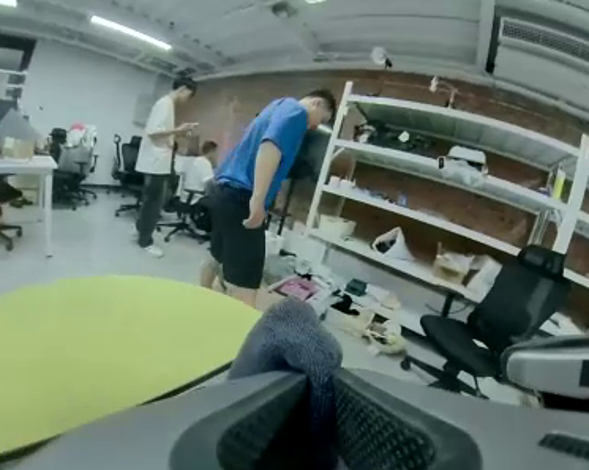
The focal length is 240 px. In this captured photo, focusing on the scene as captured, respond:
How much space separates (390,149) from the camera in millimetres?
1952

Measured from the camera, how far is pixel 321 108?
1.283m

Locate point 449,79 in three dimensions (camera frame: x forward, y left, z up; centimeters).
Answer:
(217.5, -171.0, 181.7)

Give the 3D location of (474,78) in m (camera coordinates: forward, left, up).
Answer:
(1.926, -1.865, 1.729)

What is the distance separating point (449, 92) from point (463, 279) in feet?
6.861

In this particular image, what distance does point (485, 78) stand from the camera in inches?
72.30

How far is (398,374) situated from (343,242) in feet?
3.983

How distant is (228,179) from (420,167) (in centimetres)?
177.3

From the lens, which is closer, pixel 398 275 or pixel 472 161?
pixel 472 161

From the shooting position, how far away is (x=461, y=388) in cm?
113.8

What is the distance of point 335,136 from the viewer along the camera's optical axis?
218.0 centimetres

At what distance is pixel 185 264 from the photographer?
2.354m

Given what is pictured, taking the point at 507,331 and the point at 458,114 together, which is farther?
the point at 458,114

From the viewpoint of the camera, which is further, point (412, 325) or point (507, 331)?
point (412, 325)

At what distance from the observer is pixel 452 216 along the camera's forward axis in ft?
7.244

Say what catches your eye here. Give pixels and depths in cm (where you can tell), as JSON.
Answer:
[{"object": "cloth", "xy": [292, 343], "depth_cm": 9.6}, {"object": "table", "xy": [51, 360]}]

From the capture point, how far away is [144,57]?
12.982 feet

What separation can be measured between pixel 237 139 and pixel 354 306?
10.897 ft
